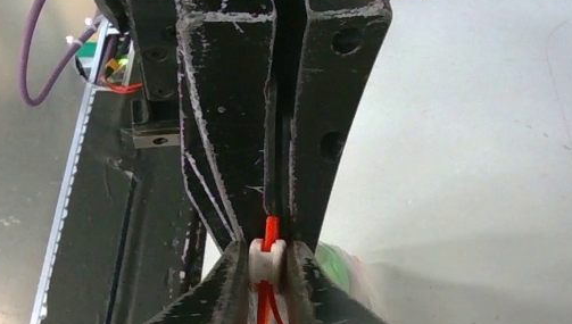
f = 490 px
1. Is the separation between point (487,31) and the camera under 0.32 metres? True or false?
false
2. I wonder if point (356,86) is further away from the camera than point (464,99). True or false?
false
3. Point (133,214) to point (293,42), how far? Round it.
0.34 metres
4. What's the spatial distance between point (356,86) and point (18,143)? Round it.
0.44 metres
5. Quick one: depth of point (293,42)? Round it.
0.12 metres
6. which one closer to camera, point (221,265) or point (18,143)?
point (221,265)
